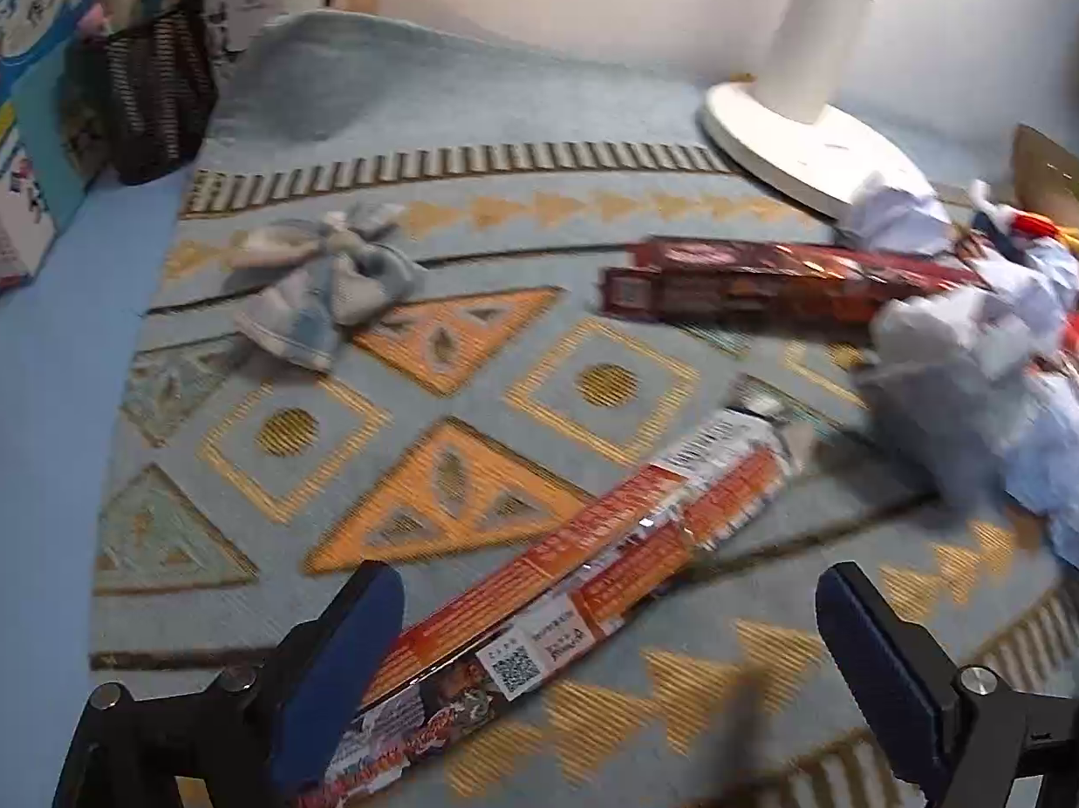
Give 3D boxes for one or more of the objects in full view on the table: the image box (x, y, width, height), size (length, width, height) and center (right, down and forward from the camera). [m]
- blue white bow: [230, 205, 192, 167], [0.072, 0.063, 0.017], [-0.077, -0.043, 0.174] m

